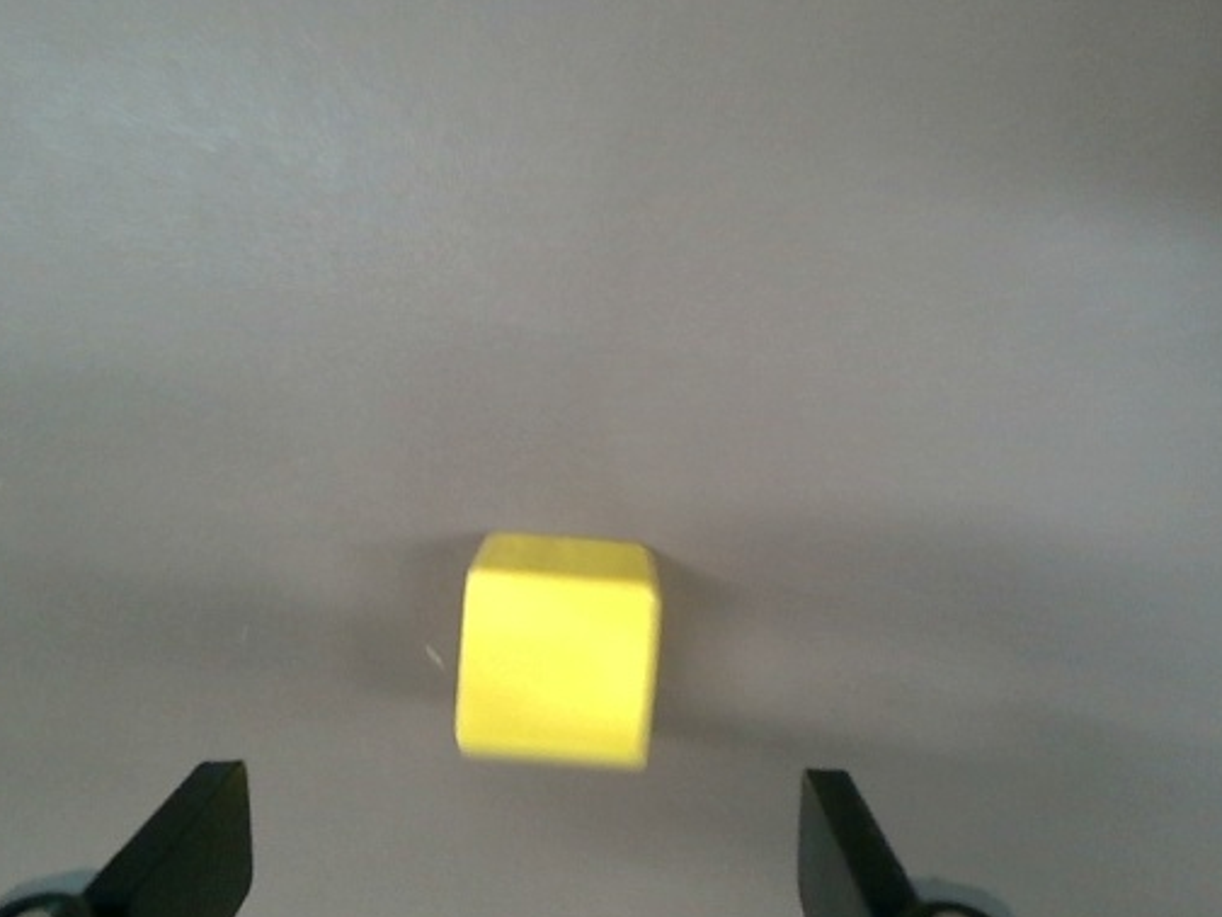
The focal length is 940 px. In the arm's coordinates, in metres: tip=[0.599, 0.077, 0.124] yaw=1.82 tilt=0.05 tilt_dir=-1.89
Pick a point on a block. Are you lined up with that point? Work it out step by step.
Block: pixel (558, 629)
Where the gripper would land: (564, 655)
Gap right in the image ≈ -0.001 m
Gap up in the image ≈ 0.008 m
Image right, in the arm's axes = (cos(yaw), sin(yaw)) = (cos(1.82), sin(1.82)) = (-0.247, 0.969)
Image up, in the arm's axes = (-sin(yaw), cos(yaw)) = (-0.969, -0.247)
Move = gap right × image right + gap up × image up = -0.001 × (-0.247, 0.969) + 0.008 × (-0.969, -0.247) = (-0.008, -0.003) m
Target = tip + move = (0.599, 0.077) + (-0.008, -0.003) = (0.591, 0.074) m
Distance to move = √((-0.008)² + (-0.003)²) = 0.009 m
Lined up (within 0.02 m)? 0.009 < 0.02, so yes
